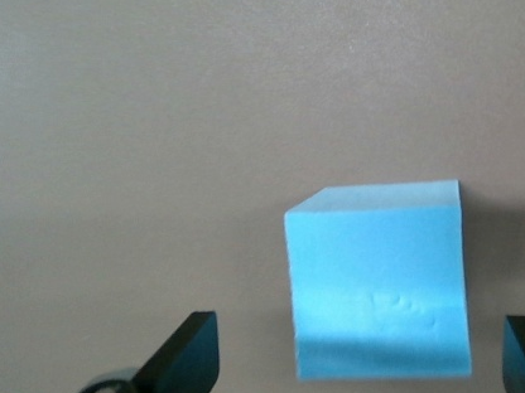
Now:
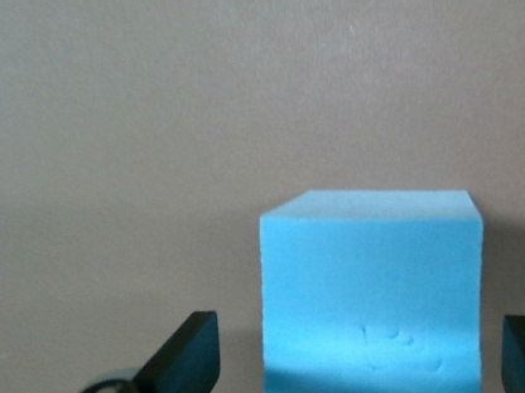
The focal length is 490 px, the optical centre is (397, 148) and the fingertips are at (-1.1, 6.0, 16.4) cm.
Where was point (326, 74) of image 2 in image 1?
[332, 89]
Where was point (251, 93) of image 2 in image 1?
[270, 109]
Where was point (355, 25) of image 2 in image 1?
[353, 45]
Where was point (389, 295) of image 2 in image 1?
[391, 270]
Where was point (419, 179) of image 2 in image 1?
[417, 172]
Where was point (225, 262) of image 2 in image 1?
[257, 252]
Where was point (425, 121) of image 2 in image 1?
[419, 123]
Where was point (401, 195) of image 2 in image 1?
[401, 187]
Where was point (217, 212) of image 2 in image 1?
[248, 210]
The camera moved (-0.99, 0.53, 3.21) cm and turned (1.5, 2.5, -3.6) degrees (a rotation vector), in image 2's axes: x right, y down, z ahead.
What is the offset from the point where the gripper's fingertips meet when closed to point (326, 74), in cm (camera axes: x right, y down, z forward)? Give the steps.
In image 1: (332, 89)
Lens distortion: small
Corrected for the turn = (332, 89) rotated by (-1.5, -2.5, 3.6) degrees = (314, 97)
Parallax in y = 97 - 74 = 23 px
Pixels from centre = 97 - 148 = -51 px
Depth = (focal length · move down - pixels from centre · move ahead) / parallax = (490 · 0.53 - (-51) · 3.21) / 23 = (259.7 - (-163.71)) / 23 = 423.41 / 23 = 18.4 cm
Right of the camera = (x - centre x) · depth / focal length = (326 - 397) · 18.4 / 490 = -2.7 cm
Down from the camera = (y - centre y) · depth / focal length = (74 - 148) · 18.4 / 490 = -2.8 cm
From the fingertips = (right, down, depth) - fingertips = (-2.7, -2.8, 18.4) - (-1.1, 6.0, 16.4) = (-1.6, -8.8, 2.0) cm
Would the fingertips close on that exact spot? no
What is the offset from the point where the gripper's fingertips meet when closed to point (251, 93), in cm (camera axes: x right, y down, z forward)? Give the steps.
In image 1: (270, 109)
Lens distortion: small
Corrected for the turn = (270, 109) rotated by (-1.5, -2.5, 3.6) degrees = (250, 113)
Parallax in y = 113 - 93 = 20 px
Pixels from centre = 113 - 148 = -35 px
Depth = (focal length · move down - pixels from centre · move ahead) / parallax = (490 · 0.53 - (-35) · 3.21) / 20 = (259.7 - (-112.35)) / 20 = 372.05 / 20 = 18.6 cm
Right of the camera = (x - centre x) · depth / focal length = (251 - 397) · 18.6 / 490 = -5.5 cm
Down from the camera = (y - centre y) · depth / focal length = (93 - 148) · 18.6 / 490 = -2.1 cm
From the fingertips = (right, down, depth) - fingertips = (-5.5, -2.1, 18.6) - (-1.1, 6.0, 16.4) = (-4.4, -8.1, 2.2) cm
Would the fingertips close on that exact spot? no
